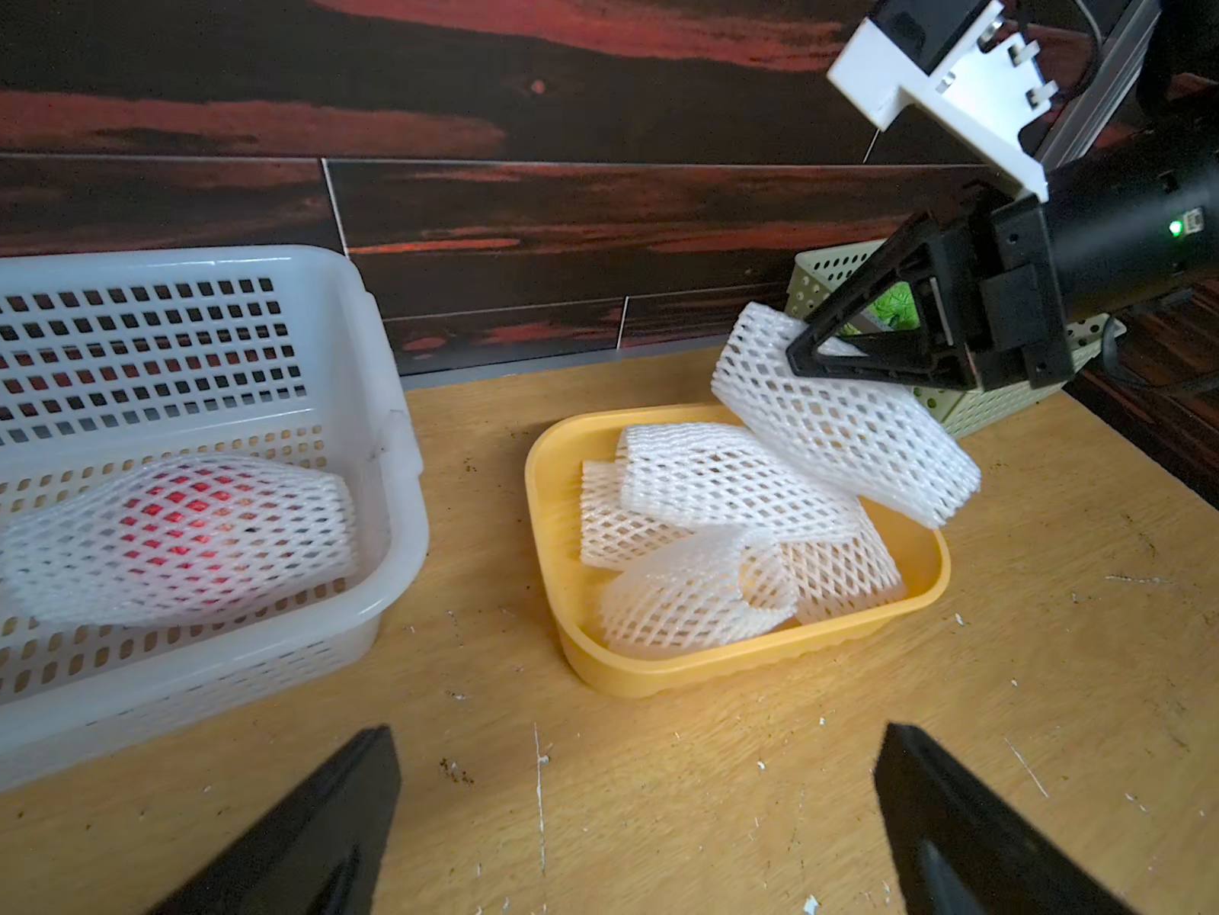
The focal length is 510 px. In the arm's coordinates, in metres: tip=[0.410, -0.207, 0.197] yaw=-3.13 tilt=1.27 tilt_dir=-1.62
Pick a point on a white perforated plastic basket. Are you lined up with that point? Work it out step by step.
White perforated plastic basket: at (395, 474)
Spot straight below the gripper: (554, 910)
Gap right in the picture ≈ -0.091 m
Gap up in the picture ≈ 0.128 m
Picture right, in the arm's axes = (cos(yaw), sin(yaw)) = (cos(-3.13), sin(-3.13)) = (-1.000, -0.012)
Picture up, in the arm's axes = (-sin(yaw), cos(yaw)) = (0.012, -1.000)
Move = gap right · picture right + gap up · picture up = -0.091 · (-1.000, -0.012) + 0.128 · (0.012, -1.000) = (0.093, -0.127) m
New position = tip + move = (0.410, -0.207) + (0.093, -0.127) = (0.503, -0.334) m
Length of the move = √(0.093² + (-0.127)²) = 0.157 m
Lined up (within 0.02 m)? 0.157 ≥ 0.02, so no
